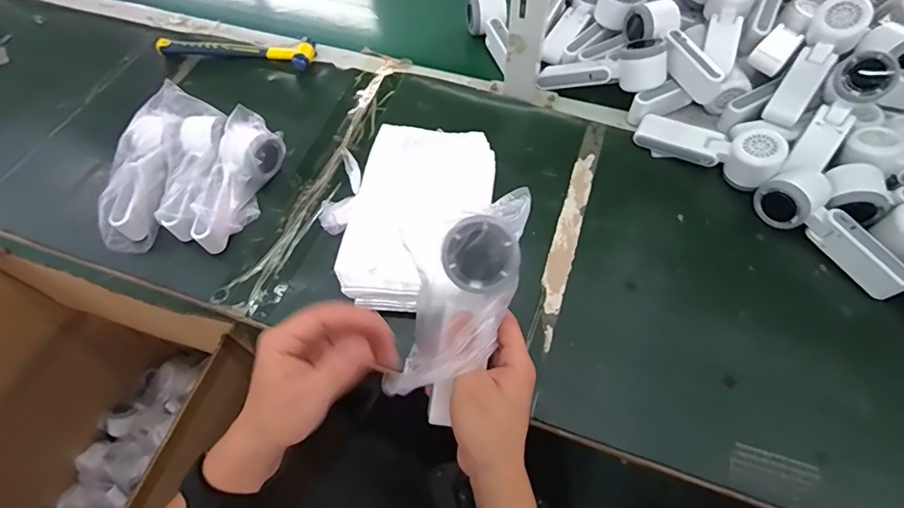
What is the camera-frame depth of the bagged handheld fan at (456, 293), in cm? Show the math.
Edge pixels: (468, 210), (435, 425)
Physical span across the line of sight ≈ 16.4 cm
Span in pixels = sqrt((468 - 435)^2 + (425 - 210)^2) = 218 px
Focal length ≈ 470 px
Depth = focal length * physical span / span in pixels = 470 * 16.4 / 218 = 35.4 cm
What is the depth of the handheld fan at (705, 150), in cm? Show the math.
Edge pixels: (632, 140), (786, 157)
Physical span across the line of sight ≈ 19.2 cm
Span in pixels = sqrt((786 - 632)^2 + (157 - 140)^2) = 155 px
Depth = focal length * physical span / span in pixels = 470 * 19.2 / 155 = 58.2 cm
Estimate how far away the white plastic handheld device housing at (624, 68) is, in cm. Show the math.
Edge pixels: (537, 86), (667, 60)
Physical span across the line of sight ≈ 17.9 cm
Span in pixels = sqrt((667 - 537)^2 + (86 - 60)^2) = 133 px
Depth = focal length * physical span / span in pixels = 470 * 17.9 / 133 = 63.3 cm
